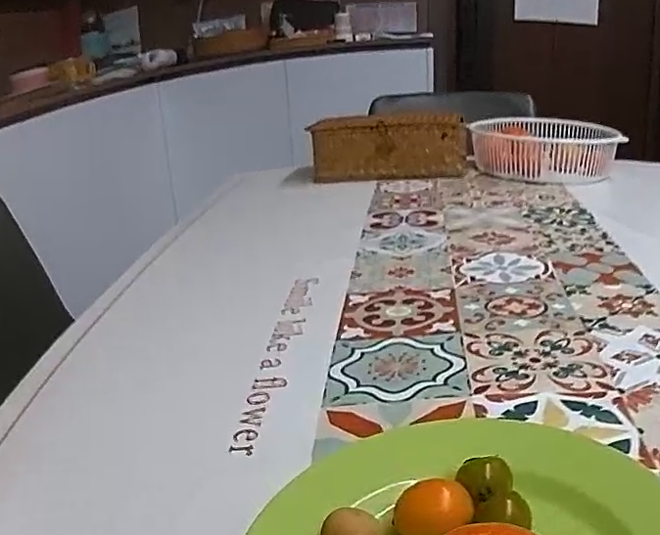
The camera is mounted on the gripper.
[request] Which sits in front relative to the camera, the point at (290, 294) or the point at (643, 477)?
[reply] The point at (643, 477).
[request] Range to the point at (301, 503)? A rough figure will do.
[reply] 277mm.
[request] Report the depth value at the point at (94, 360). A rough figure will do.
[reply] 512mm.
[request] What is the distance between the camera and the point at (139, 297)? A rough figure will do.
[reply] 637mm.
[request] Can you tell me whether the point at (359, 54) or the point at (551, 274) is closer to the camera?
[reply] The point at (551, 274).
[request] Distance of the point at (643, 477) relative to the point at (139, 297)? A rough figure will do.
[reply] 533mm.
